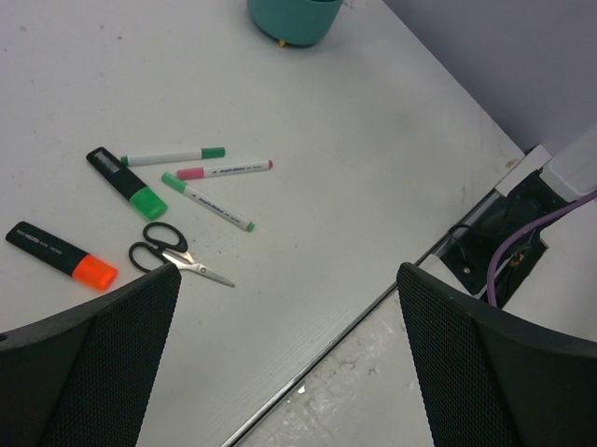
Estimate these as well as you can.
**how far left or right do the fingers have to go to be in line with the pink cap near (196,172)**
12.0 centimetres to the left

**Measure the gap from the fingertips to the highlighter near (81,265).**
28.9 centimetres

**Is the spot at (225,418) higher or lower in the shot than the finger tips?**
lower

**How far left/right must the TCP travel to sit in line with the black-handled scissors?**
14.8 centimetres to the left

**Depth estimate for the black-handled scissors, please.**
39.2 centimetres

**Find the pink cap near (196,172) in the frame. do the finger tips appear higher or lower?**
lower

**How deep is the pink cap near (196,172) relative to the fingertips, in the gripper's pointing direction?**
26.0 centimetres

